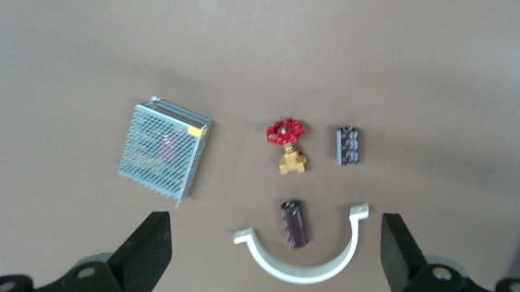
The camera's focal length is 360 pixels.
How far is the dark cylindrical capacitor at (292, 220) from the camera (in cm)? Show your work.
True size ≈ 6.7 cm
Endpoints: (288, 201), (299, 247)
Size in pixels = √((299 - 288)² + (247 - 201)²) = 47 px
Distance = focal length × true size / size in pixels = 360 × 6.7 / 47 = 51.3 cm
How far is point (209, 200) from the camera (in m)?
0.542
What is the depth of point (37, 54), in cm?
54.2
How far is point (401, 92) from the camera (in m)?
0.479
